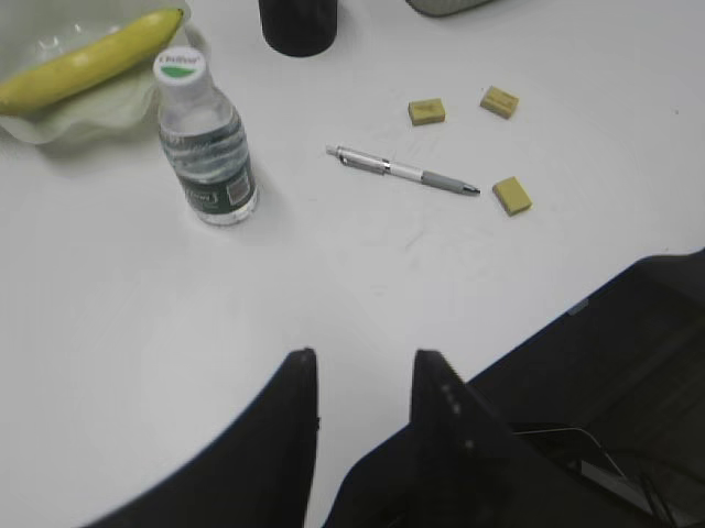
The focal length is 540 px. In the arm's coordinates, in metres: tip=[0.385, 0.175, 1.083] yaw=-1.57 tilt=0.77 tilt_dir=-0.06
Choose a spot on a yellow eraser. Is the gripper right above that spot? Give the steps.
Yellow eraser: pixel (510, 191)
Spot straight below the gripper: (330, 445)
Gap right in the picture ≈ 0.157 m
Gap up in the picture ≈ 0.219 m
Picture right, in the arm's axes = (cos(yaw), sin(yaw)) = (cos(-1.57), sin(-1.57)) = (0.001, -1.000)
Picture up, in the arm's axes = (-sin(yaw), cos(yaw)) = (1.000, 0.001)
Move = gap right × picture right + gap up × picture up = 0.157 × (0.001, -1.000) + 0.219 × (1.000, 0.001) = (0.219, -0.157) m
Goal = tip + move = (0.385, 0.175) + (0.219, -0.157) = (0.604, 0.018) m
Distance to move = √(0.219² + (-0.157)²) = 0.269 m
Lined up (within 0.02 m)? 0.269 ≥ 0.02, so no
